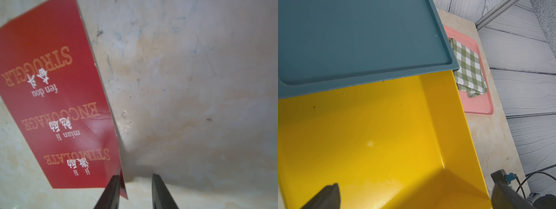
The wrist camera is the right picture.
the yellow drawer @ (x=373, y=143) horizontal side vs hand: Left
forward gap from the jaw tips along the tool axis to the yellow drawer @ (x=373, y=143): 0.08 m
